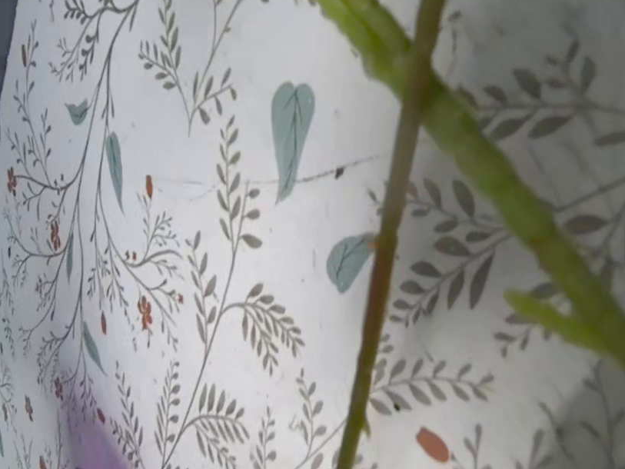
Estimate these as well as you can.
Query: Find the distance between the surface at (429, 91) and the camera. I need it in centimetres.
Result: It's about 11.5 centimetres away.
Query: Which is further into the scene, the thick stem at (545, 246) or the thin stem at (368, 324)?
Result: The more distant is the thin stem.
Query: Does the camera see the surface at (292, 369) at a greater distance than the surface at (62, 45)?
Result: No
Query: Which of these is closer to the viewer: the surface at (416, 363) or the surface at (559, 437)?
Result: The surface at (559, 437), by the look of it.
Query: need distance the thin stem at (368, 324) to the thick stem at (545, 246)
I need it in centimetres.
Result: About 5.2 centimetres, straight-line.
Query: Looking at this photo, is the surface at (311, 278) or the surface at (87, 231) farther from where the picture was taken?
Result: I'd go with the surface at (87, 231).
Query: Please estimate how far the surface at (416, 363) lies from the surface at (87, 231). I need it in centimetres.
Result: That's roughly 20.3 centimetres.
